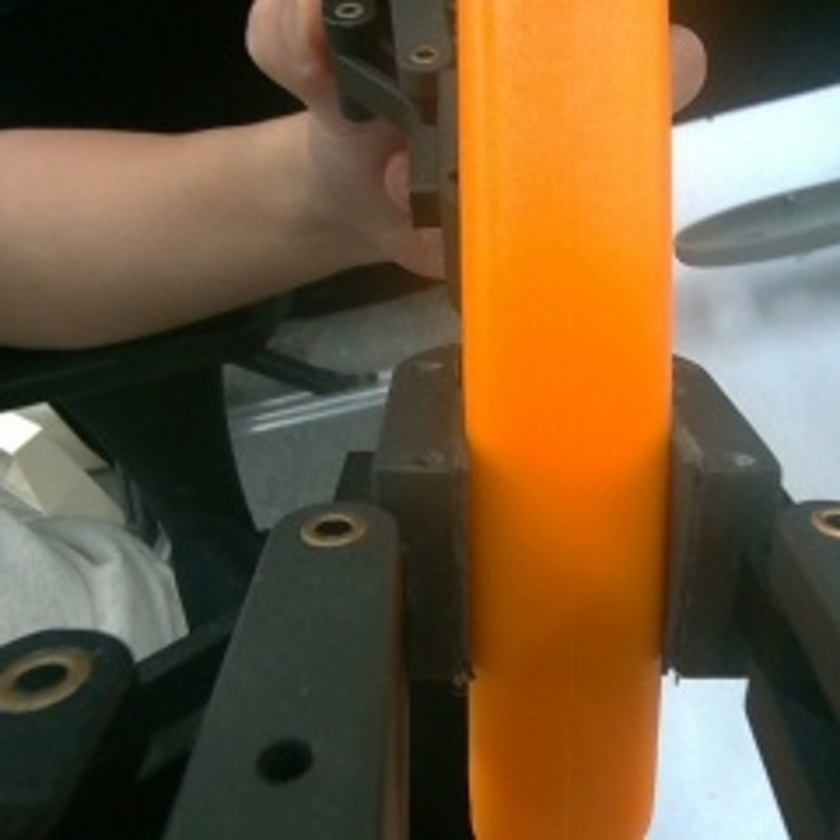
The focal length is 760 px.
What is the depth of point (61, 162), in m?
0.328
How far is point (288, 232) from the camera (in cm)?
29.7
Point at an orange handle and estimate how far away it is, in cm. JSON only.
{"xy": [561, 351], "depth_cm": 7.9}
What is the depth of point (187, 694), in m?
0.067
